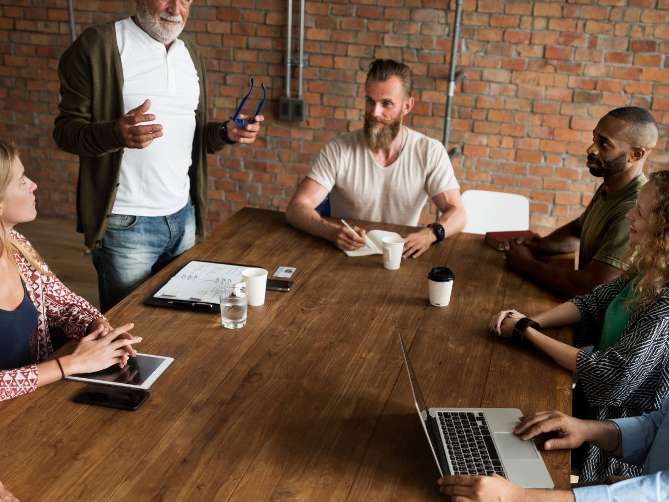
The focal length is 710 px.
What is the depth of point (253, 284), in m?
2.193
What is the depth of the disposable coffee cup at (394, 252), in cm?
256.1
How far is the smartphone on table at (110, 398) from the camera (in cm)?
164.1
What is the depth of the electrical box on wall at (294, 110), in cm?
467.6
